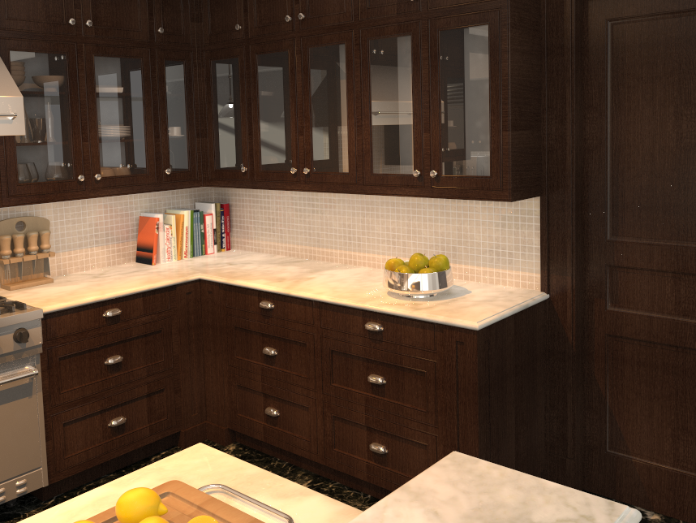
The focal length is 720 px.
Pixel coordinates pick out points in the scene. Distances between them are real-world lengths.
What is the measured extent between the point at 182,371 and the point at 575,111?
2.35 meters

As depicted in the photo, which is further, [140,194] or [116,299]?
[140,194]

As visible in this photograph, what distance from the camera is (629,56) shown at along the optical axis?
9.56ft

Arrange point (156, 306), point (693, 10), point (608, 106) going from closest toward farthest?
1. point (693, 10)
2. point (608, 106)
3. point (156, 306)

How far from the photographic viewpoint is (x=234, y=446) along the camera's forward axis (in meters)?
3.91

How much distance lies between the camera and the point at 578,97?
303 centimetres

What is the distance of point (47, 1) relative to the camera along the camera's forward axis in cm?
335

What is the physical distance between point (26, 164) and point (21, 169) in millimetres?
33

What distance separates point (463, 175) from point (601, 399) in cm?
116

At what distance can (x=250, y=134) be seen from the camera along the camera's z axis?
3887mm

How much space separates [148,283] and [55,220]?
2.23 ft

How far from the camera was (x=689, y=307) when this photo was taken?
2.95 meters

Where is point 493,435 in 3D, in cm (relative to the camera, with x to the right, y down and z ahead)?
(58, 69, 296)

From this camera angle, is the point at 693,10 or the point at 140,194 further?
the point at 140,194

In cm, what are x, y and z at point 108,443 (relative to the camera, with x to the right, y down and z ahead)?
(-116, 87, 355)

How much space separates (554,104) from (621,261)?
2.38 ft

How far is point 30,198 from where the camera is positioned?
3.41 meters

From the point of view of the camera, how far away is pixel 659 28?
2819 mm

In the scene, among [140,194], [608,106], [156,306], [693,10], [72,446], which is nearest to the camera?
[693,10]

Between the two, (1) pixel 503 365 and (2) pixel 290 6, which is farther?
(2) pixel 290 6

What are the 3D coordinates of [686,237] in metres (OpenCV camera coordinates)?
(1.36, -0.10, 2.91)

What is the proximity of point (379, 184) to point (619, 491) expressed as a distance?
1.71 metres

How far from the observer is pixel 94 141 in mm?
3624
